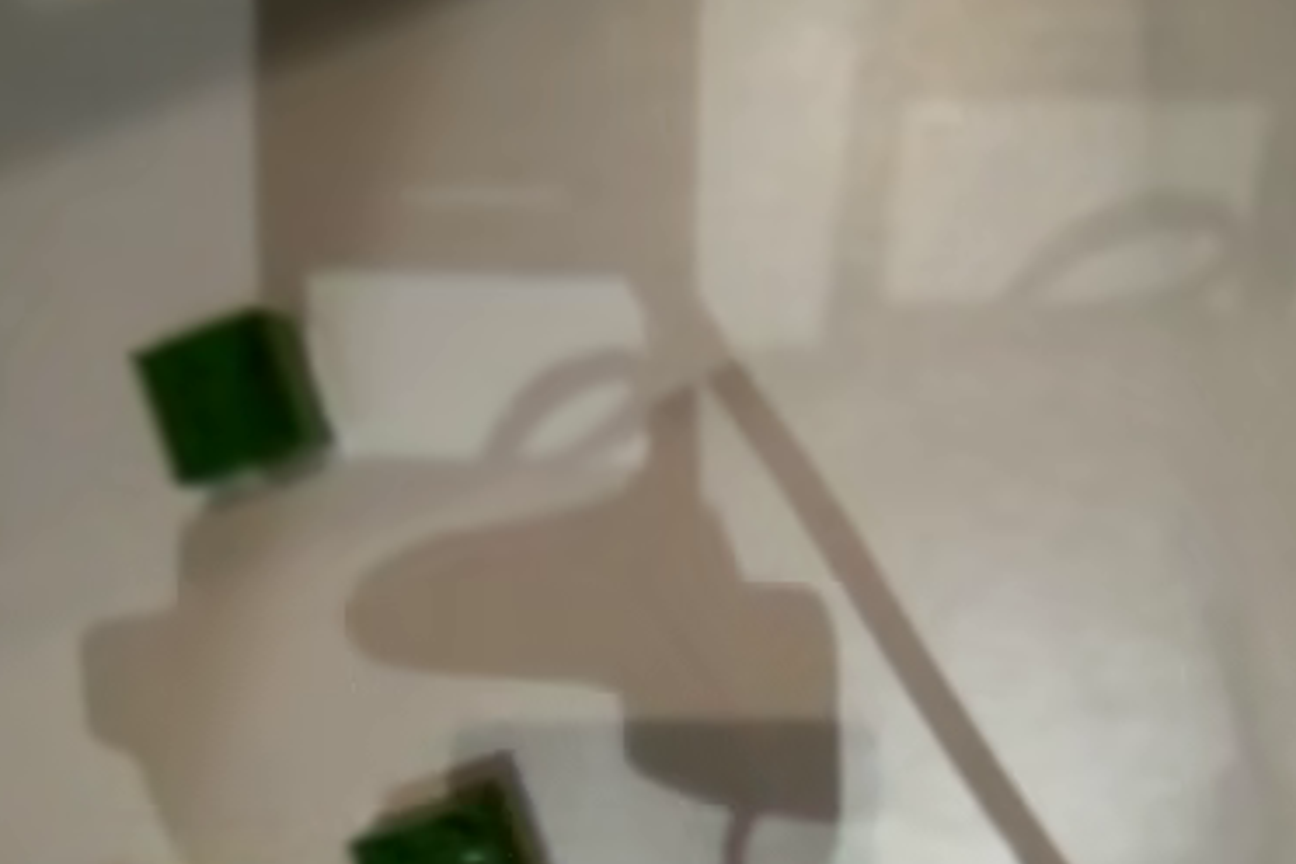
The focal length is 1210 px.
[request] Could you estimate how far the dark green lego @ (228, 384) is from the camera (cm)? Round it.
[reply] 14 cm.
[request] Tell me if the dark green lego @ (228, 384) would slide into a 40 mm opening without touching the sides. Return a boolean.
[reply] True
